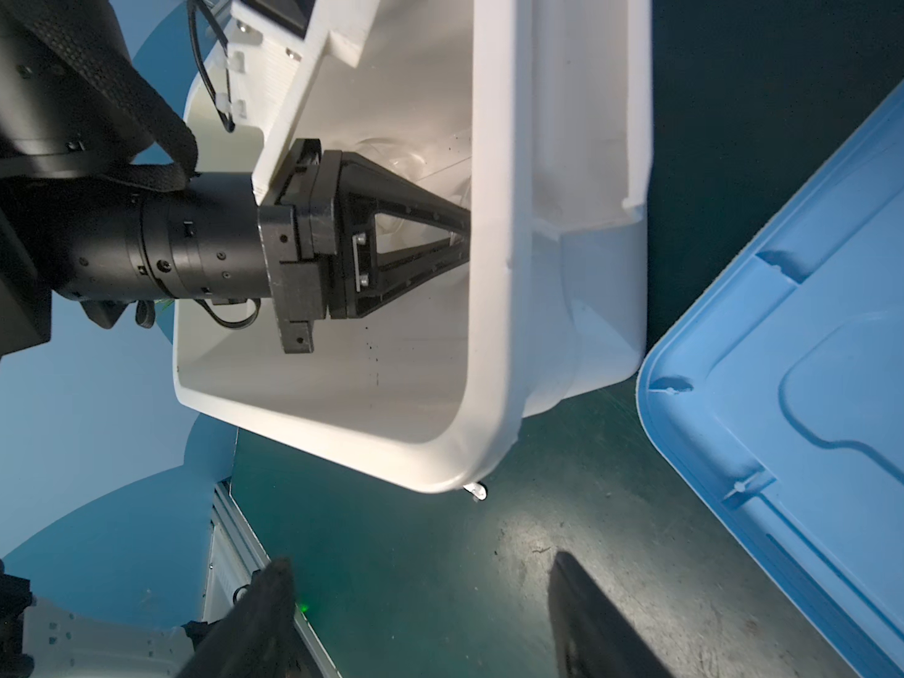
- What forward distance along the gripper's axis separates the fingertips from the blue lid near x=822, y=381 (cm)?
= 8.8
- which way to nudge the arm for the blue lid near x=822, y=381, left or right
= right
